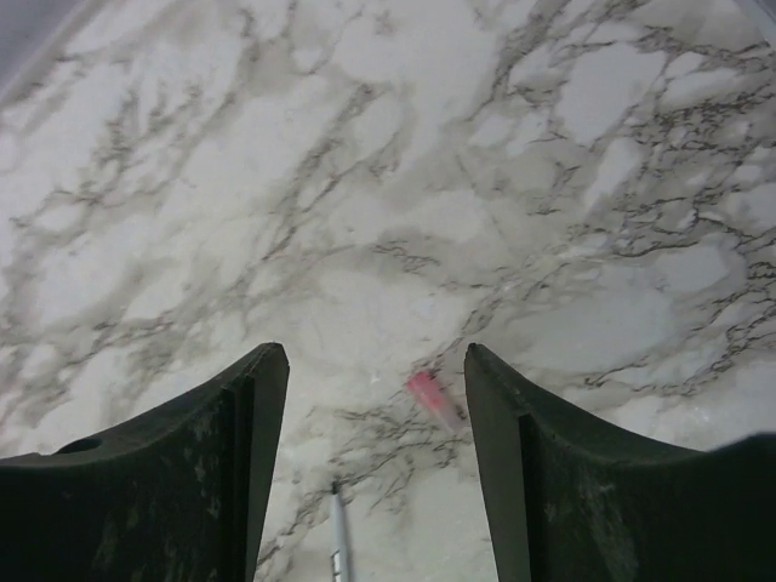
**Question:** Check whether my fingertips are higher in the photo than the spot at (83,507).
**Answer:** Yes.

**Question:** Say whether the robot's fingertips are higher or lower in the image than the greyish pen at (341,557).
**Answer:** The robot's fingertips are higher in the image.

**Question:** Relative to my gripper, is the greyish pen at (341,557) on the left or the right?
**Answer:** Pretty sure it's left.

